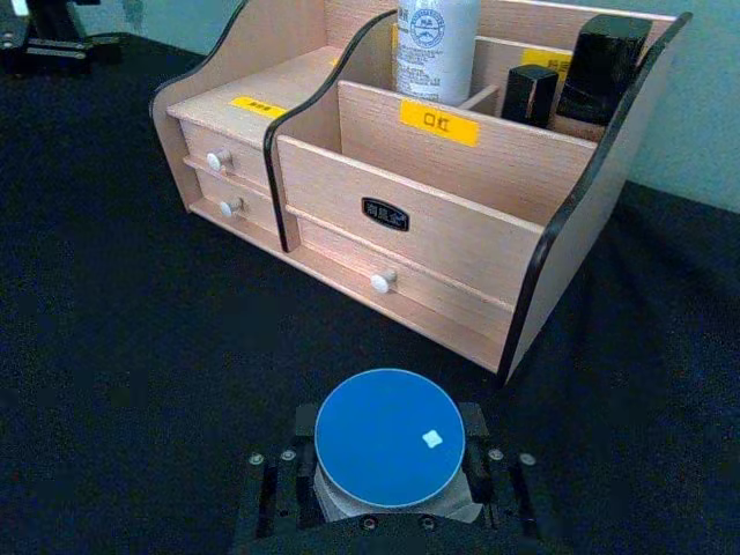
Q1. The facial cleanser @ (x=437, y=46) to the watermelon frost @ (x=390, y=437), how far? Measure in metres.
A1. It's about 0.202 meters.

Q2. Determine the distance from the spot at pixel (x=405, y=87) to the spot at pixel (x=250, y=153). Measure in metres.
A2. Straight line: 0.105 meters.

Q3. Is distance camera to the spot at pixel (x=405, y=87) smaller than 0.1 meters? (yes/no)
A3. no

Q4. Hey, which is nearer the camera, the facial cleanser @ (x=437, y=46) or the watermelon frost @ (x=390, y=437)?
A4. Going with the watermelon frost.

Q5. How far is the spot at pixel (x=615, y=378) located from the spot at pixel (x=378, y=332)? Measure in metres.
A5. 0.130 meters

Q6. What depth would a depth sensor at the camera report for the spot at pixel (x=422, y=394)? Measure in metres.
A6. About 0.147 meters from the camera.

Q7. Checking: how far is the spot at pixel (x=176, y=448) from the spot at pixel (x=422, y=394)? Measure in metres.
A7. About 0.141 meters, straight-line.

